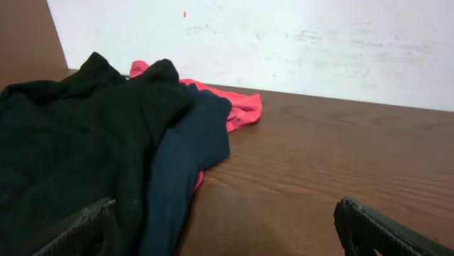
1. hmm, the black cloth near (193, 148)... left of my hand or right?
In the photo, the black cloth near (193, 148) is found to the left of the gripper.
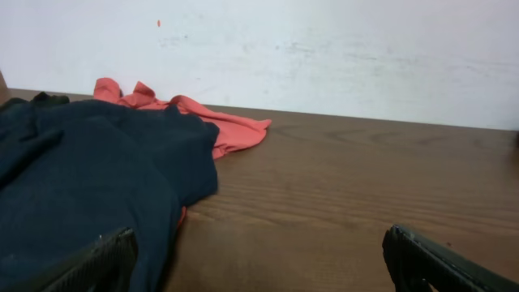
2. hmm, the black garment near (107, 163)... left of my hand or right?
In the photo, the black garment near (107, 163) is found to the left of the gripper.
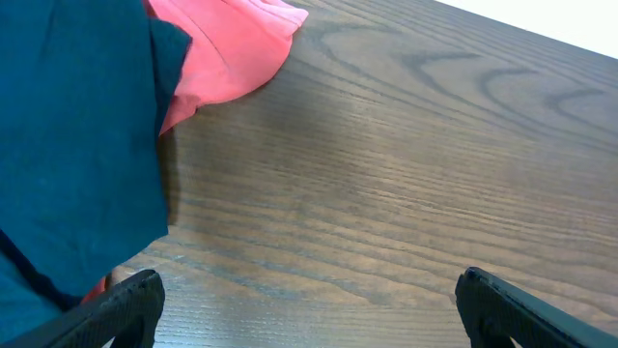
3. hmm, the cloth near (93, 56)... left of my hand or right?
In the photo, the cloth near (93, 56) is found to the left of the gripper.
